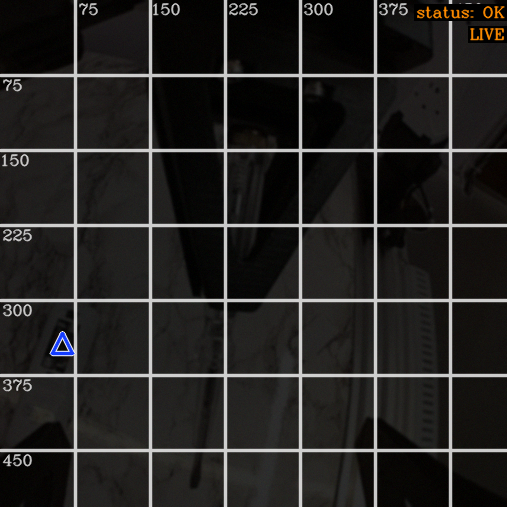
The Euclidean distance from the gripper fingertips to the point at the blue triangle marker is 22.3cm.
